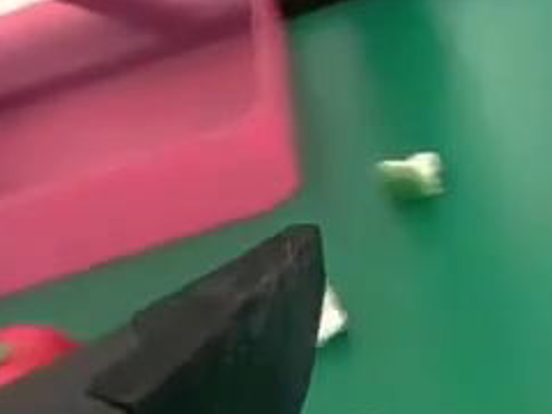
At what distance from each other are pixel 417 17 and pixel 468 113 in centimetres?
10.6

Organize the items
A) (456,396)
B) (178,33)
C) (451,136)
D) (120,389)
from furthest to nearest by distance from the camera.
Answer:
(178,33) → (451,136) → (456,396) → (120,389)

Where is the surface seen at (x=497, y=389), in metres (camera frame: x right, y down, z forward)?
(0.096, 0.080, 0.319)

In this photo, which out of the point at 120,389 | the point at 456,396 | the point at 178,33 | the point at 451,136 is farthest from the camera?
the point at 178,33

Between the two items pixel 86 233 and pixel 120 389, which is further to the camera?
pixel 86 233

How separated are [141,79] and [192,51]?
0.038 m

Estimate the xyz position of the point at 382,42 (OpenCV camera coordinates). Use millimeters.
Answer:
(72, -111, 501)

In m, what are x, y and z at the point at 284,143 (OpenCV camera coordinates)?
(0.006, -0.033, 0.402)

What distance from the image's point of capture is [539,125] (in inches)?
15.98

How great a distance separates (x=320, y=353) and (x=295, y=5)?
27.6 centimetres

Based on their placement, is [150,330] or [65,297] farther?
[65,297]

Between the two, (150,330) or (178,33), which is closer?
(150,330)

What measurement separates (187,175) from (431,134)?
5.47 inches

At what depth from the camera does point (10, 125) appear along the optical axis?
0.560 meters

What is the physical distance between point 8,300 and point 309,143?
0.603ft

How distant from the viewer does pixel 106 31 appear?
535 millimetres

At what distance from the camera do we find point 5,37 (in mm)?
537

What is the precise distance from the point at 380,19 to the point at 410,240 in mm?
195

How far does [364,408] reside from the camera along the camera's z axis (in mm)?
340

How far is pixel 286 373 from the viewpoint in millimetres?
94

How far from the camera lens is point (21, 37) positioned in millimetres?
537

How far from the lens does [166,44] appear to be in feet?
1.775

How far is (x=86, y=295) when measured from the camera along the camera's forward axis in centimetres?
44.0
